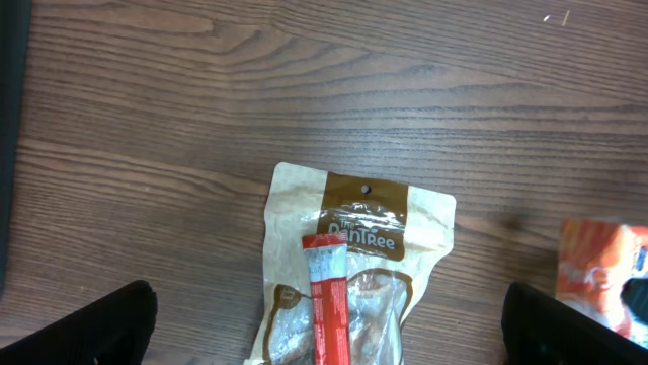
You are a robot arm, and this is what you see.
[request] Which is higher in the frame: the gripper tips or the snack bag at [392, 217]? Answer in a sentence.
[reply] In the frame, the snack bag at [392, 217] appears higher than the gripper tips.
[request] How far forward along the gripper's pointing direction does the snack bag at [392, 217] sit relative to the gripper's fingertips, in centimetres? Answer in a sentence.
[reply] The snack bag at [392, 217] lies ahead of the gripper tips, along the gripper axis, by 15.4 centimetres.
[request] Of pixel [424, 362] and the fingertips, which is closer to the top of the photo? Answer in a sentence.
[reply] The fingertips are closer to the top edge than pixel [424, 362].
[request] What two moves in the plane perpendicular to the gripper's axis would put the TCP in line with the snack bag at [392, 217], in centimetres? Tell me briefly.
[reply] It's 5.4 centimetres right and 6.8 centimetres down.
